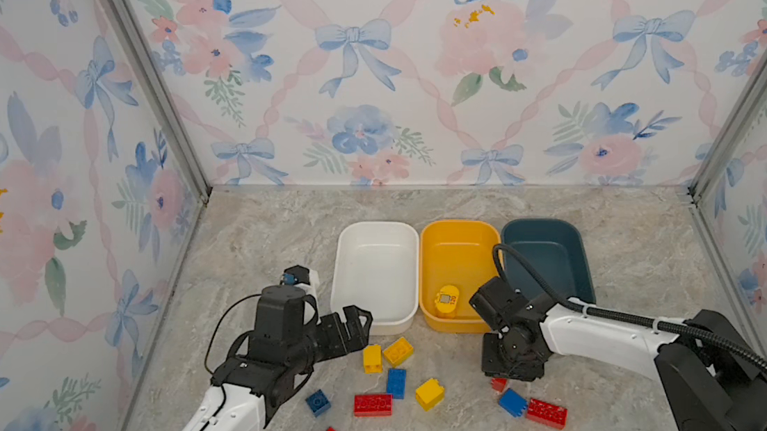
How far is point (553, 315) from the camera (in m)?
0.665
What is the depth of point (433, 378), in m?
0.920
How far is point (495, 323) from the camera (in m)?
0.779
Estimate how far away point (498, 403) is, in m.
0.905
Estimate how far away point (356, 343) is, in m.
0.769
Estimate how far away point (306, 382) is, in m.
0.754
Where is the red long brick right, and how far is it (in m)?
(544, 412), 0.885 m
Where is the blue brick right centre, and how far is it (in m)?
(512, 402), 0.903 m
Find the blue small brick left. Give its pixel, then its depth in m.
(318, 403), 0.885 m
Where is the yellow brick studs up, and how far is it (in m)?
(401, 350), 0.956 m
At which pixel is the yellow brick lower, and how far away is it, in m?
(431, 394), 0.892 m
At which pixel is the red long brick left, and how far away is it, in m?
(364, 405), 0.887 m
